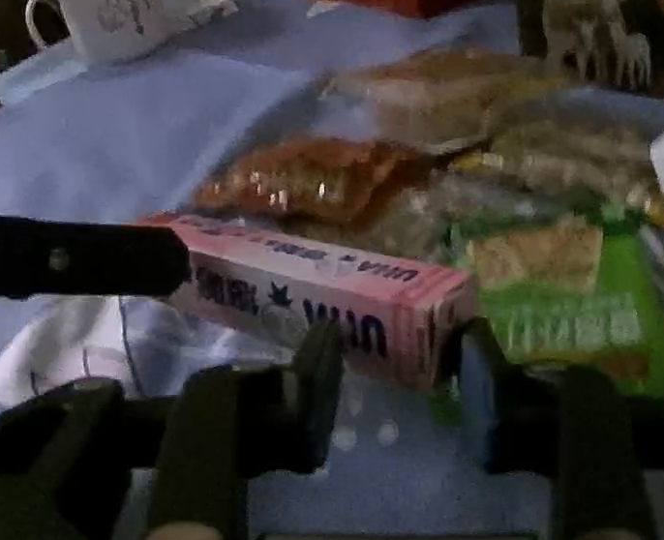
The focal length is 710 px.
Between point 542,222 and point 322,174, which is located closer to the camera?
point 542,222

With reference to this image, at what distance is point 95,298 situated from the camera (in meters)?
0.282

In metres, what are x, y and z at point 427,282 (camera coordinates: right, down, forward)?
(0.020, 0.003, 0.150)

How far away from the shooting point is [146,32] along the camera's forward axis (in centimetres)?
53.7

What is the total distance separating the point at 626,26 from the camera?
302mm

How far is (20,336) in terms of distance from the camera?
0.272m

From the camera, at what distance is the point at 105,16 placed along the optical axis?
0.516 metres

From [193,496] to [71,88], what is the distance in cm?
51.1

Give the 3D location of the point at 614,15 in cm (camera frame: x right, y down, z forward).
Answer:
(13.2, -11.7, 30.4)

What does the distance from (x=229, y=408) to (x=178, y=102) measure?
0.374 meters

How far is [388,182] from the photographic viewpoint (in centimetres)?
28.3

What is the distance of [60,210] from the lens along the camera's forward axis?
35.6cm

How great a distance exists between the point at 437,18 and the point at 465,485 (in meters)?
0.344

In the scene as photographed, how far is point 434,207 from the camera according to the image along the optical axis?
0.263 meters

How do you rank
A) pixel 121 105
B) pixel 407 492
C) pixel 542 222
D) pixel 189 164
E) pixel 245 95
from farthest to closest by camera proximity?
pixel 121 105 > pixel 245 95 > pixel 189 164 > pixel 542 222 > pixel 407 492

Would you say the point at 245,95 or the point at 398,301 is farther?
the point at 245,95

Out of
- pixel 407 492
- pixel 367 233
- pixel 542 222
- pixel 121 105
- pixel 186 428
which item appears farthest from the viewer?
pixel 121 105

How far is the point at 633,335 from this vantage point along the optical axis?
0.593ft

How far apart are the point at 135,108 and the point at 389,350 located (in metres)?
0.347

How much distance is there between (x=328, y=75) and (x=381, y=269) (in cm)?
26.1

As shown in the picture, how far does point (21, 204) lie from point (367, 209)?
212mm

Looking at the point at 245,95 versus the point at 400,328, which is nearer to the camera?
the point at 400,328

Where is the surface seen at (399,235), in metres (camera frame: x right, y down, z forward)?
(0.024, -0.012, 0.256)
